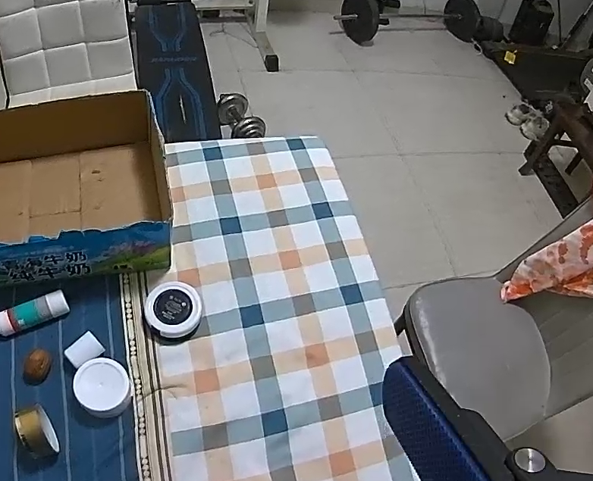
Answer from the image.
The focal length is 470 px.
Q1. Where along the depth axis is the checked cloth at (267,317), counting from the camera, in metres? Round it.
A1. About 0.61 m

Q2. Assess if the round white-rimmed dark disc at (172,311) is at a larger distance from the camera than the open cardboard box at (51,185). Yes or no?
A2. No

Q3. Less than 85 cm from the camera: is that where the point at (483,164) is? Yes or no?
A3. No

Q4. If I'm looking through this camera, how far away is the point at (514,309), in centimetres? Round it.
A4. About 107 cm

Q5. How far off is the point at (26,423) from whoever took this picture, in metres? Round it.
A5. About 0.41 m

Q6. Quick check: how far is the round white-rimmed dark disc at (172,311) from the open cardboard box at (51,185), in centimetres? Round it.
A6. About 30 cm

